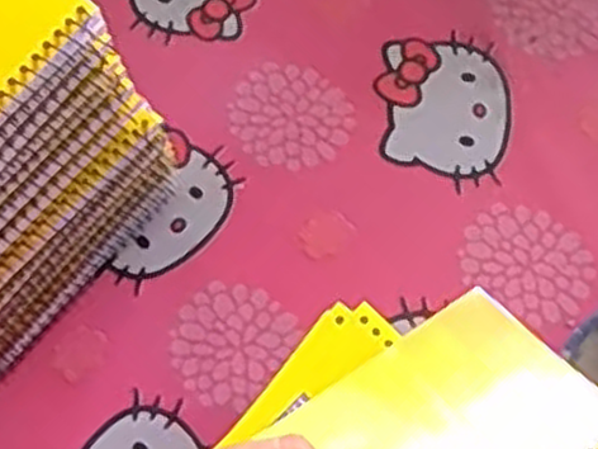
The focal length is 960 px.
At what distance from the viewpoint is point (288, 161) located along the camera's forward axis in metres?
0.516

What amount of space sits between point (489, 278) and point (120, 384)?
0.193 metres

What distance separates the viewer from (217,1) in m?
0.551

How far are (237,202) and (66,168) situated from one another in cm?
12.0

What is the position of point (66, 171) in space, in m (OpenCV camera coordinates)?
(-0.100, -0.023, 0.411)

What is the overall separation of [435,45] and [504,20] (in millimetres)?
43

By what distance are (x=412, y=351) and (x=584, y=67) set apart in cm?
25.3

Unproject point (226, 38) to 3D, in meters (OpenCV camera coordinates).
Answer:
(-0.042, -0.106, 0.543)

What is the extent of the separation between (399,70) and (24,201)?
0.229 m

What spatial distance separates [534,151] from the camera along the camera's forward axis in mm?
513

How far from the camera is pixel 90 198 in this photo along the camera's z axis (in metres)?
0.432

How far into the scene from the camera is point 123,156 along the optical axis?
1.425 ft

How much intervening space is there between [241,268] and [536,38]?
0.691 ft

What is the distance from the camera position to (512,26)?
1.770 feet

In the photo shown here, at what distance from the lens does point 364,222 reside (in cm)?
50.7

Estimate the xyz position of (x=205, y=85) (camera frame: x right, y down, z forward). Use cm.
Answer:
(-5.2, -7.7, 53.0)

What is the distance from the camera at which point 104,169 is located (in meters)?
0.429

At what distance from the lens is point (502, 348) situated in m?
0.349
